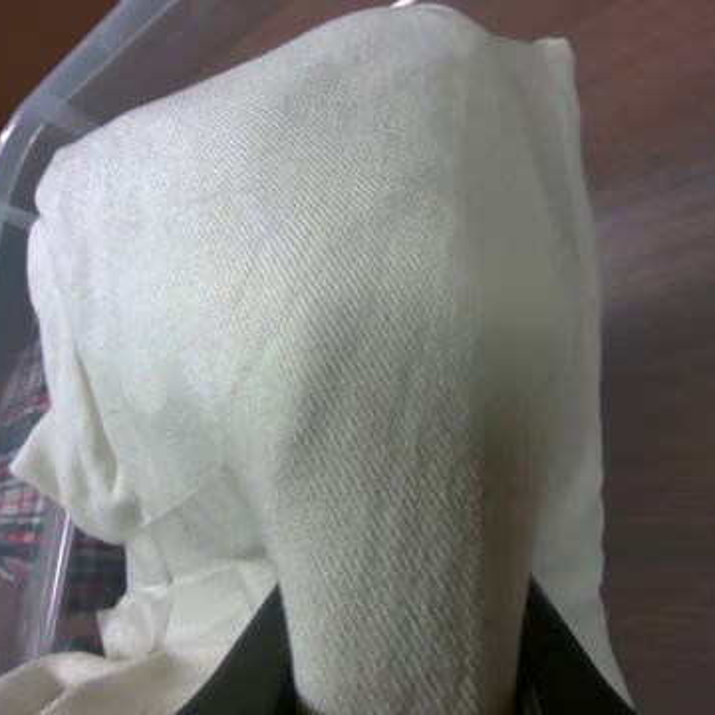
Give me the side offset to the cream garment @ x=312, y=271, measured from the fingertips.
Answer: left: 13 millimeters
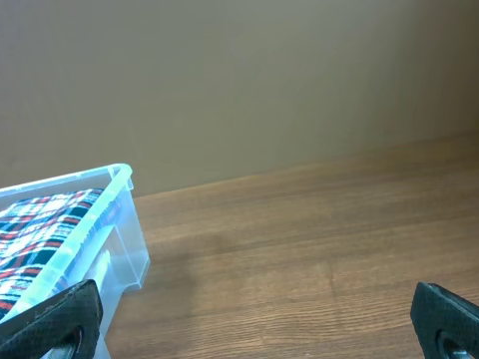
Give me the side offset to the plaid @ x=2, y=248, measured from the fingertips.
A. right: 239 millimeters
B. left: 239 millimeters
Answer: B
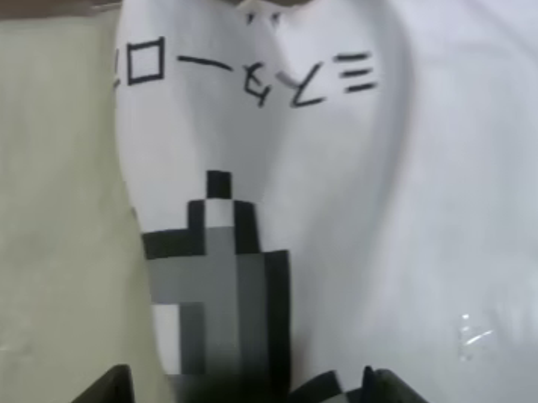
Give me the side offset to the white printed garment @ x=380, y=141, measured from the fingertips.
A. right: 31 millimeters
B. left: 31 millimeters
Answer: A
